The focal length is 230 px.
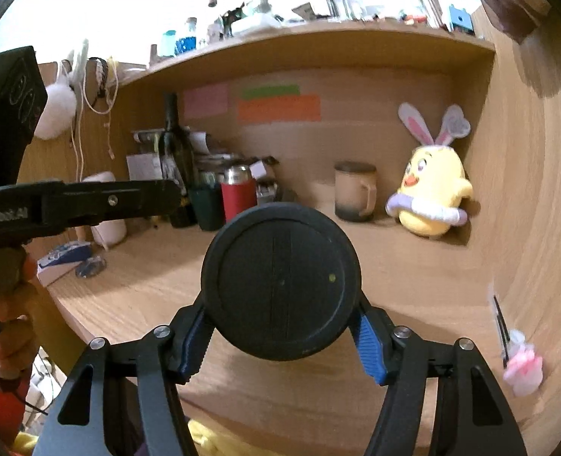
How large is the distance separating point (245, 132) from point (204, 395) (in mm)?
562

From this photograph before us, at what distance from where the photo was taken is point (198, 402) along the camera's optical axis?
0.144 m

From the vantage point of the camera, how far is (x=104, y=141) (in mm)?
414

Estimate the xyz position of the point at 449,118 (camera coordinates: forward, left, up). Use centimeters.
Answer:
(35.0, -35.0, 22.6)

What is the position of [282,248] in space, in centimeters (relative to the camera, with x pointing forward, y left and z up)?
(9.0, -0.1, -0.8)

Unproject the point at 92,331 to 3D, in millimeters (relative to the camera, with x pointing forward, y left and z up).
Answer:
(197, 234, -129)

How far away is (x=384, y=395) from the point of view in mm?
142

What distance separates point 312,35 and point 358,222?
372 mm

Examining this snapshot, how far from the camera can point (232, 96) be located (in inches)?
20.79

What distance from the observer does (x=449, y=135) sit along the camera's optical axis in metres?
0.345

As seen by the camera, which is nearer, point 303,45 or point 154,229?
point 303,45

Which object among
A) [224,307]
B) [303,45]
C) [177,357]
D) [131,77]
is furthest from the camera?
[131,77]

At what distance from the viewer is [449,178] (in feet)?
1.044

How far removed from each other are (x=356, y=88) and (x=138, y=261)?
0.571 m

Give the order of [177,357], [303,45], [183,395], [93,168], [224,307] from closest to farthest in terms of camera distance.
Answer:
1. [177,357]
2. [224,307]
3. [183,395]
4. [303,45]
5. [93,168]

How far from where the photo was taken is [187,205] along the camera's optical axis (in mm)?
479

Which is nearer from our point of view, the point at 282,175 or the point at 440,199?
the point at 440,199

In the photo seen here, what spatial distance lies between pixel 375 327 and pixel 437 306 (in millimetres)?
225

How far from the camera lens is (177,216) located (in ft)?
1.577

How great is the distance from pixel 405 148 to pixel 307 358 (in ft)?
1.574

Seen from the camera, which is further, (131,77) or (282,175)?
(282,175)

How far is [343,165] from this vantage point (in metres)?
0.475

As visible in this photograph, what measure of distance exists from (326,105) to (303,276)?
0.499 metres
